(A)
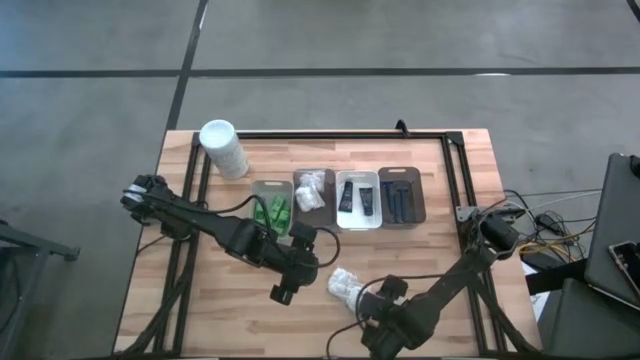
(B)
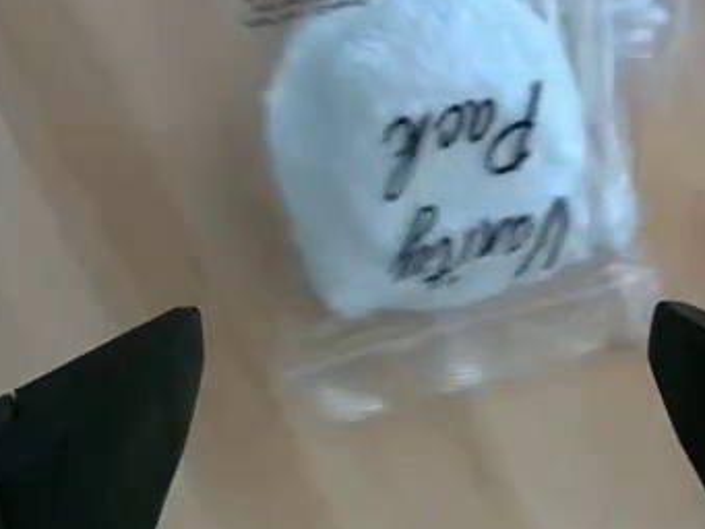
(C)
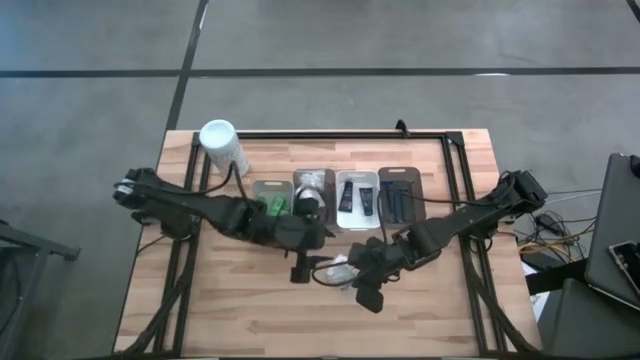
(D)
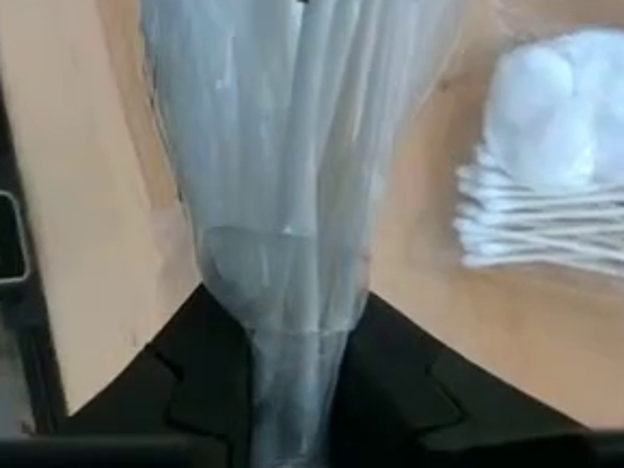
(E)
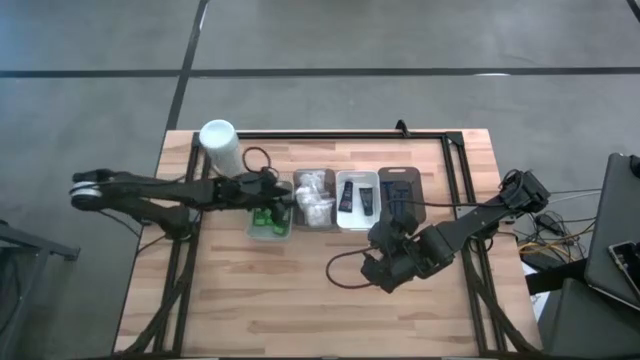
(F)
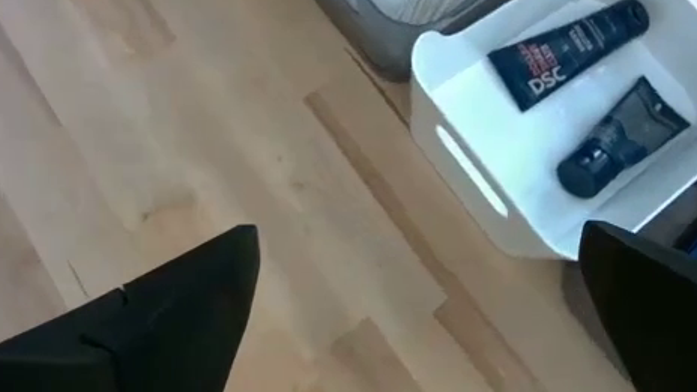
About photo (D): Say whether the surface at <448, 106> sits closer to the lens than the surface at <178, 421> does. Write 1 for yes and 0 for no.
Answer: 0
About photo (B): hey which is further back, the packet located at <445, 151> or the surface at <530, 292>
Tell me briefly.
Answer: The surface at <530, 292>, I'd say.
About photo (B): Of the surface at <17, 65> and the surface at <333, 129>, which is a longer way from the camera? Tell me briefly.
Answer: the surface at <17, 65>
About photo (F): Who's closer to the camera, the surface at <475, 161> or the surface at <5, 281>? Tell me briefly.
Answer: The surface at <475, 161>, it seems.
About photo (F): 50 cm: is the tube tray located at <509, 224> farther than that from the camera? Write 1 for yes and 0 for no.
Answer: 0
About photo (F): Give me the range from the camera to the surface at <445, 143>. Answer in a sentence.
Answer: I'd estimate 26.2 cm.
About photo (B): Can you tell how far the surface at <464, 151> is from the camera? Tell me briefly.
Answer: Close to 14.4 cm.
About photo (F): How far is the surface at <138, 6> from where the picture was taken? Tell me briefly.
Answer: About 33.5 cm from the camera.
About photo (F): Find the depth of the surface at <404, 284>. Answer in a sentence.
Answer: I'd estimate 29.3 cm.
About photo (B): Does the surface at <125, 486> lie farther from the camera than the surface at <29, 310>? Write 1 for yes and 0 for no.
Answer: 0
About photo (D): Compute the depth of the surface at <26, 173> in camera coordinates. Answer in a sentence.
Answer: It's about 32.9 cm away.
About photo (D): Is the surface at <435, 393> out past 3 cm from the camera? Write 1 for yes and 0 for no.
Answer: 1
